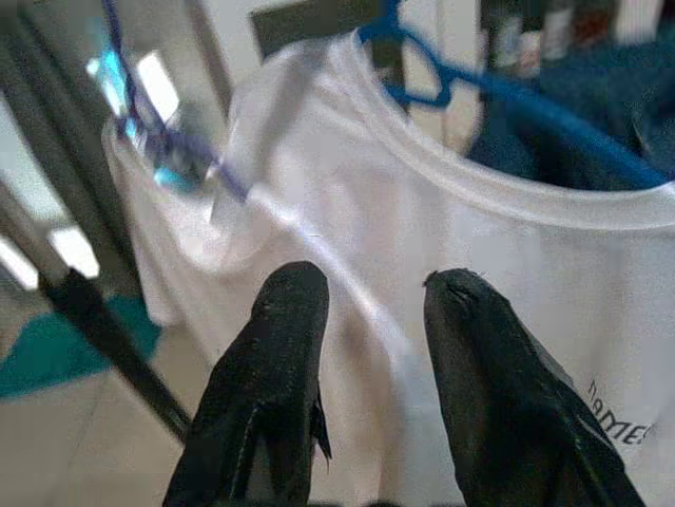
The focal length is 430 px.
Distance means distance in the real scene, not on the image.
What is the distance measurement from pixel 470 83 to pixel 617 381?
0.592ft

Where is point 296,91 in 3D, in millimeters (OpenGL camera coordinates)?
(-31, 111, -289)

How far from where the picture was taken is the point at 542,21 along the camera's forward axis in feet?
2.77

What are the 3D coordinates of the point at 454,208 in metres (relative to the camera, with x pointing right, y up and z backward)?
(0.064, 0.027, -0.244)

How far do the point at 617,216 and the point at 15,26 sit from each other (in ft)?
3.66

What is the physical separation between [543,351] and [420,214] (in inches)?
7.83

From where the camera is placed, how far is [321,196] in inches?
12.71

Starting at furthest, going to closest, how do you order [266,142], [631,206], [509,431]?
[266,142], [631,206], [509,431]

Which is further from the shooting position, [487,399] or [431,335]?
[431,335]

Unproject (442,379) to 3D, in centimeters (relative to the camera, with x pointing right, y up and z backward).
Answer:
(2.1, -2.6, -8.9)

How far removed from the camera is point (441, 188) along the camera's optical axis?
24.4 cm

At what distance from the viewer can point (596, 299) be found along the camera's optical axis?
8.62 inches

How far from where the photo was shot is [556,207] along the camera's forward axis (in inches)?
8.23

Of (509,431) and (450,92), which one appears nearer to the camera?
(509,431)

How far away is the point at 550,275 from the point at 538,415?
0.19 m

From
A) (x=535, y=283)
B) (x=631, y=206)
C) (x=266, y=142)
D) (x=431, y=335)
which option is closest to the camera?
(x=431, y=335)

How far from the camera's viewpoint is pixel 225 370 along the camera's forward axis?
0.221 feet

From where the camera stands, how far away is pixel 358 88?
0.25 m

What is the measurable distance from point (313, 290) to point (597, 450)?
0.05 m

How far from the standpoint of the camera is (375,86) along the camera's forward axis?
0.24 metres

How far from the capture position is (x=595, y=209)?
19.9 centimetres

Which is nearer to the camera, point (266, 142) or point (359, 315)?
point (359, 315)

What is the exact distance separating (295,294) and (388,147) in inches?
7.51
